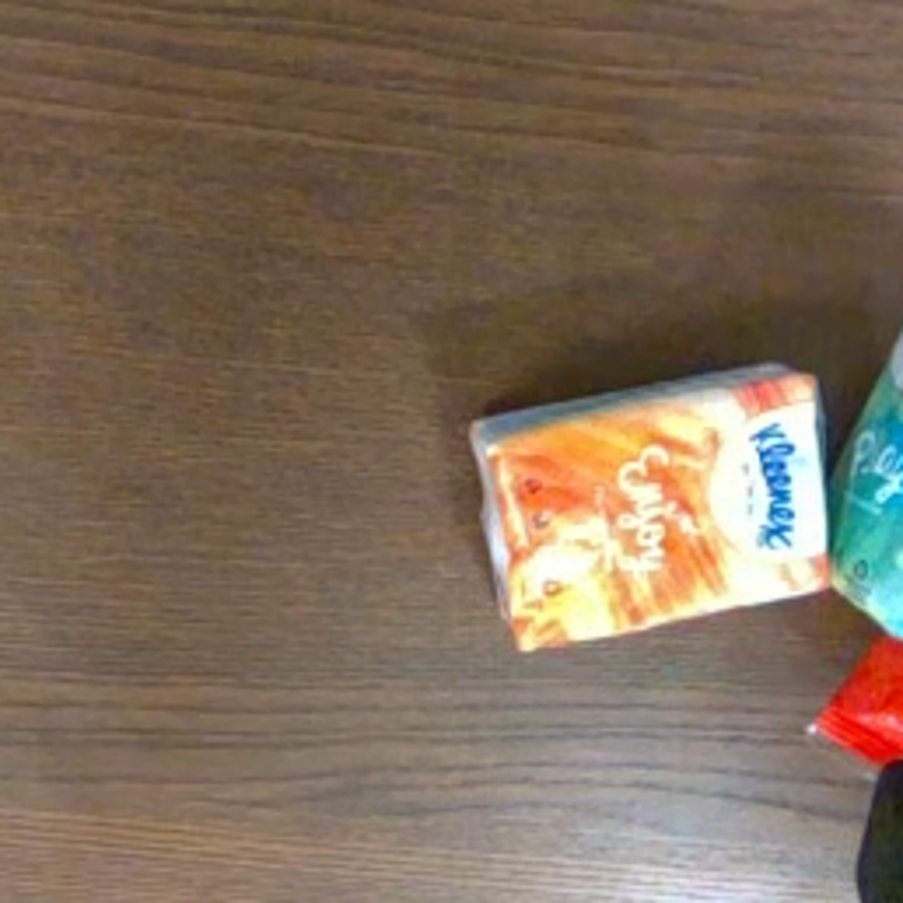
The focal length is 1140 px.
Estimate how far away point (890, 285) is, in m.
0.275
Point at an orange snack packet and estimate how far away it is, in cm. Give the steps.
Position in the image: (656, 481)
Edges: (487, 538), (821, 475)
Size in pixels = sqrt((821 - 487)^2 + (538 - 475)^2) = 340 px
Real size: about 7.7 cm
Distance from the camera = focal length * real size / size in pixels = 1140 * 7.7 / 340 = 25.8 cm
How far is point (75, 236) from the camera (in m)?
0.270
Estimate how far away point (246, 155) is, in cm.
26.7
